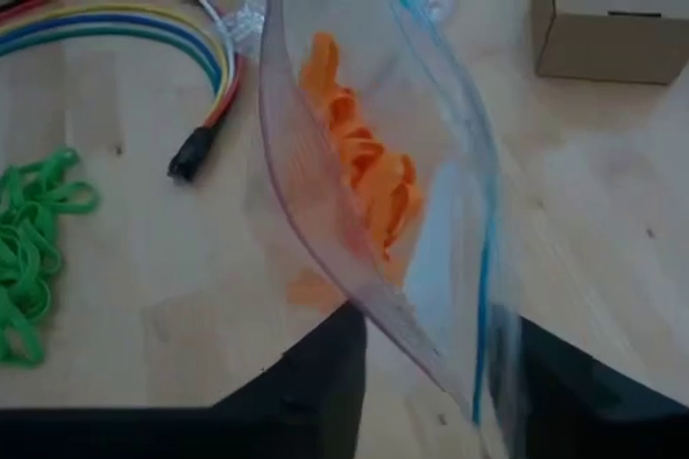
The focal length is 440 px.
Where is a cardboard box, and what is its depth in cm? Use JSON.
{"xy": [605, 40], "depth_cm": 31.0}
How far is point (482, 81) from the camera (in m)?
0.343
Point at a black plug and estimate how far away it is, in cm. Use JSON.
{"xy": [189, 157], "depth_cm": 30.0}
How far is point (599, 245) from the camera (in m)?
0.272
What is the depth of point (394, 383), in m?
0.237
